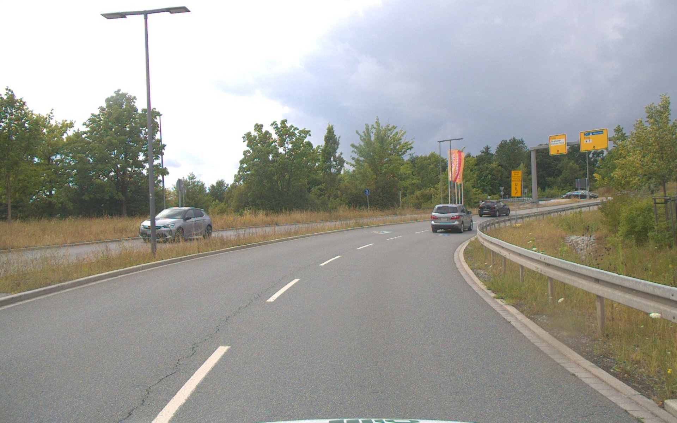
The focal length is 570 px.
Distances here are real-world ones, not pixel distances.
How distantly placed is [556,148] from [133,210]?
45214 millimetres

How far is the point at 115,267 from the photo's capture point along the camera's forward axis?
1255 cm

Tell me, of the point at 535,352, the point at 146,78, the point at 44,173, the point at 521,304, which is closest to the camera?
the point at 535,352

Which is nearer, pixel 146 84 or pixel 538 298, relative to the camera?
pixel 538 298

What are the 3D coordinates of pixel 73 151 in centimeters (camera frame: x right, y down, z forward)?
(-1958, -391, 4120)

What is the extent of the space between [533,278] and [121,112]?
37.7 m

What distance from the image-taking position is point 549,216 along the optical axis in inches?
1637

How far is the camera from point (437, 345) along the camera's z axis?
256 inches

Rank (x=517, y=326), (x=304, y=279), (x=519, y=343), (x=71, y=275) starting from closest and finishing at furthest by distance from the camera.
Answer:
(x=519, y=343) < (x=517, y=326) < (x=71, y=275) < (x=304, y=279)

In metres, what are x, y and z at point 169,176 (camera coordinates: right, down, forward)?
(-13.96, -2.43, 45.48)

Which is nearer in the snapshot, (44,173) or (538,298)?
(538,298)

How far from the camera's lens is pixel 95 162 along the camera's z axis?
139 feet

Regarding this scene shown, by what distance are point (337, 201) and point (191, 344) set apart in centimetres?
5136

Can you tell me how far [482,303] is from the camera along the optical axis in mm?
9566

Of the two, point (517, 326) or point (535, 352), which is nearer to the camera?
point (535, 352)

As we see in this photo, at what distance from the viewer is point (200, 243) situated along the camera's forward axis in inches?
793

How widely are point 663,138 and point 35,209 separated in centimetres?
4066

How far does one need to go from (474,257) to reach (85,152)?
34.0 m

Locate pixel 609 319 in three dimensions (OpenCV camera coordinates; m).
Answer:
(3.29, 1.32, 7.06)

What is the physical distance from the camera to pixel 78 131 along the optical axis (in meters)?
45.2

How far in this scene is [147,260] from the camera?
15116 millimetres

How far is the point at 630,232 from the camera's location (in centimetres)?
2369

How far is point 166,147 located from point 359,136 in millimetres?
26307
